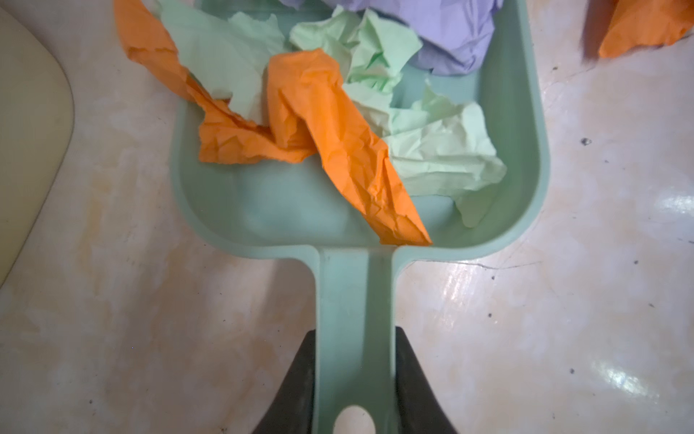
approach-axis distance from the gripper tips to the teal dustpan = 4.4 centimeters.
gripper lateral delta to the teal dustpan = 4.0 centimeters to the left.
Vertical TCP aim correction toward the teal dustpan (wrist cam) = Up.
